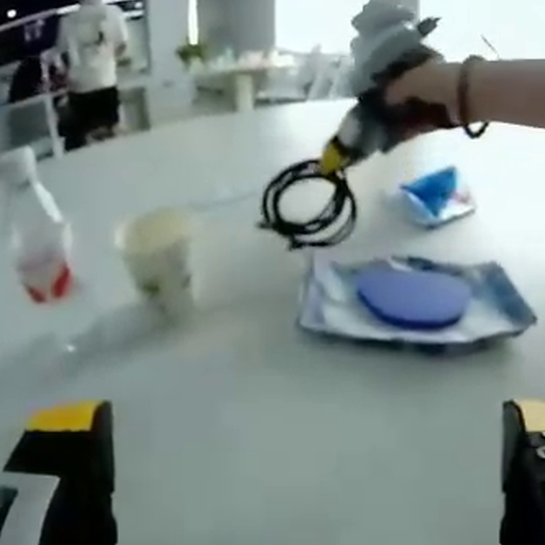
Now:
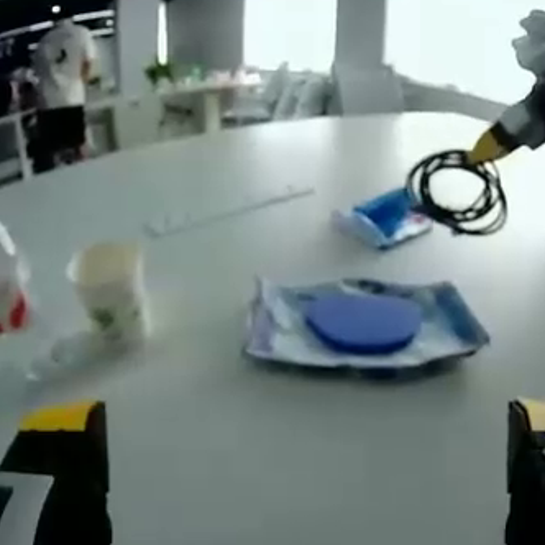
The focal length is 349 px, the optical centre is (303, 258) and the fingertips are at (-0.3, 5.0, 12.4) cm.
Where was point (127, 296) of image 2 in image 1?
[177, 264]
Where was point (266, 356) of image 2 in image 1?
[319, 329]
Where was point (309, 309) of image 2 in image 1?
[360, 284]
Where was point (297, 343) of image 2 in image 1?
[350, 317]
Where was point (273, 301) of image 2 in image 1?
[324, 275]
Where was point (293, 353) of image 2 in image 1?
[345, 326]
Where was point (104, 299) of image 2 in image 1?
[153, 268]
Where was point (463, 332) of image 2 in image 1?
[511, 311]
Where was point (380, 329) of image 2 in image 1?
[430, 305]
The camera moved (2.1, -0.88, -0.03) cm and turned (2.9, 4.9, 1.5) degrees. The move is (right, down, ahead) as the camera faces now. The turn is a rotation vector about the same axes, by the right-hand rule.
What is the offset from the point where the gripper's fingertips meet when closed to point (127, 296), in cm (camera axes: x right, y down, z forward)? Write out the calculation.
Same point in image 1: (177, 264)
Lens distortion: too large to triangulate
Depth ≈ 25.5 cm
Right of the camera ≈ -14.2 cm
Down from the camera ≈ 3.0 cm
Offset = (right, down, depth) − fingertips = (-14.2, 3.0, 25.5) − (-0.3, 5.0, 12.4) = (-13.9, -2.0, 13.1) cm
Would closing now pinch that exact spot? no
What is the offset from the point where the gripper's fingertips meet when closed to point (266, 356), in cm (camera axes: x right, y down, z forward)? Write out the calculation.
Same point in image 1: (319, 329)
Lens distortion: too large to triangulate
Depth ≈ 26.5 cm
Right of the camera ≈ -2.9 cm
Down from the camera ≈ 7.7 cm
Offset = (right, down, depth) − fingertips = (-2.9, 7.7, 26.5) − (-0.3, 5.0, 12.4) = (-2.6, 2.7, 14.1) cm
Would closing now pinch that exact spot? no
